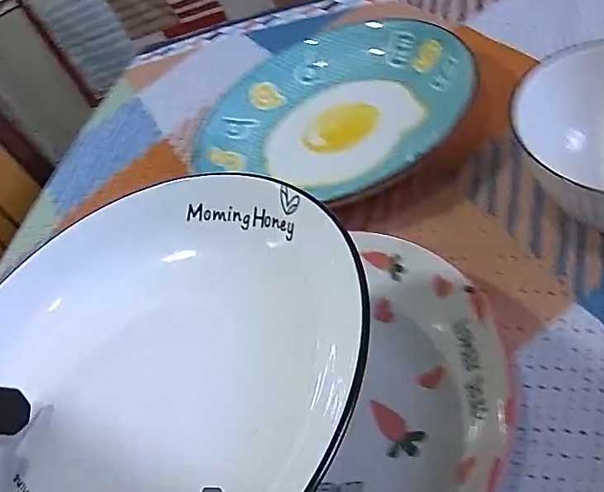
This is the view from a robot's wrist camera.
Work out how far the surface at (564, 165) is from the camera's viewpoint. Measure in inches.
About 11.2 in
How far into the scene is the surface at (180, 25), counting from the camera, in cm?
About 149.1 cm
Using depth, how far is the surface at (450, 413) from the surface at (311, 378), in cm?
About 10.9 cm
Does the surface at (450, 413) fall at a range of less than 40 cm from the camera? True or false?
True
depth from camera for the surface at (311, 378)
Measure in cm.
About 16.4 cm
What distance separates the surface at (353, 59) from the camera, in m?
About 0.457 m
